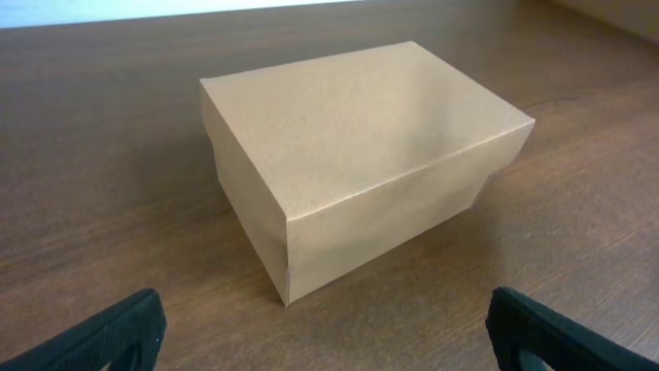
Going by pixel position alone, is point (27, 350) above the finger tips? No
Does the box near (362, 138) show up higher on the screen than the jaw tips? Yes
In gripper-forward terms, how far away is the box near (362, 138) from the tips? 12.0 centimeters
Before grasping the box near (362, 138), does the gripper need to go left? No
